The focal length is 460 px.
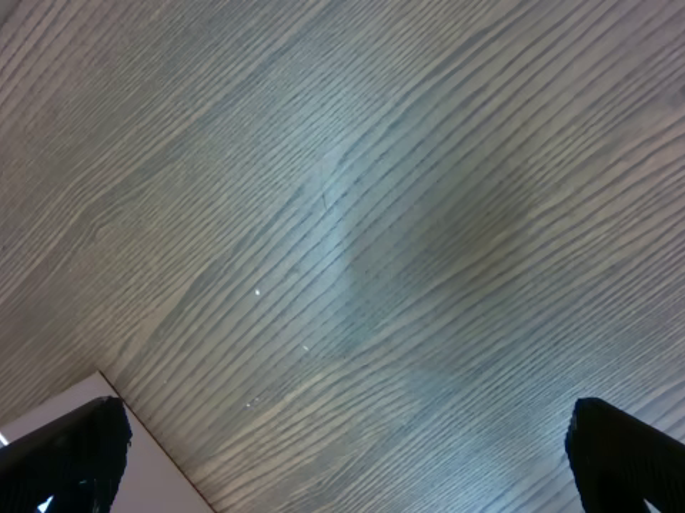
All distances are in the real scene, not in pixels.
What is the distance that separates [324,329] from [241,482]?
0.504 ft

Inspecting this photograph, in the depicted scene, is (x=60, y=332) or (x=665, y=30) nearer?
(x=665, y=30)

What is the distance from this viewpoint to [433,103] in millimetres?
331

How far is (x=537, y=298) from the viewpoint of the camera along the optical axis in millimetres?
340

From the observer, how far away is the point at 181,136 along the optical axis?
35.7cm

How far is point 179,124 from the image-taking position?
0.36m

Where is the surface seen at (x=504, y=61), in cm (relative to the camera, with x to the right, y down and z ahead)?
(11.3, -13.6, 32.2)

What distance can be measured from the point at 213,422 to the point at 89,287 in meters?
0.15

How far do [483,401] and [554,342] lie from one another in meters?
0.07

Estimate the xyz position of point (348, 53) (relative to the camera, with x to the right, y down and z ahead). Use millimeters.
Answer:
(5, -147, 334)

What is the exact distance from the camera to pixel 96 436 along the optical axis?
85 millimetres

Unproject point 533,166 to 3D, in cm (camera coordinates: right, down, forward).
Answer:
(13.5, -6.5, 32.8)

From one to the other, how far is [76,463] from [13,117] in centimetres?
39.6

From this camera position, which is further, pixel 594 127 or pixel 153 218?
pixel 153 218

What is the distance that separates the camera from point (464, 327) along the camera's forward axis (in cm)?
34.9

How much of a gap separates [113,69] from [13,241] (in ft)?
0.55

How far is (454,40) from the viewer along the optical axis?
0.32m

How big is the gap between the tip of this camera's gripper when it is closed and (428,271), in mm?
262

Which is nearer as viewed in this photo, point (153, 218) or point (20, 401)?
point (153, 218)

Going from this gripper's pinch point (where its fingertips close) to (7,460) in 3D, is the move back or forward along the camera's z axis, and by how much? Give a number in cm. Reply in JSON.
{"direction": "back", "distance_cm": 2.9}

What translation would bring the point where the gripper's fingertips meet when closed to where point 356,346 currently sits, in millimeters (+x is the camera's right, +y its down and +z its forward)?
(11, 36, 267)

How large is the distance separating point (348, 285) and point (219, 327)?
0.11 m

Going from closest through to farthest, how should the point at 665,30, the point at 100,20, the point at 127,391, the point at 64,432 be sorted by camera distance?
1. the point at 64,432
2. the point at 665,30
3. the point at 100,20
4. the point at 127,391

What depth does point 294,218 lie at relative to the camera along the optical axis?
0.35 metres

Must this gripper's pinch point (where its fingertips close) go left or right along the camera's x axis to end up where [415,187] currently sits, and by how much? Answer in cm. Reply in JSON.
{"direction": "right", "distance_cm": 5.4}

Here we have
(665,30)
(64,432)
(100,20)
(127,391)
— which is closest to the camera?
(64,432)

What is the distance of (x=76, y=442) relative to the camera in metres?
0.08
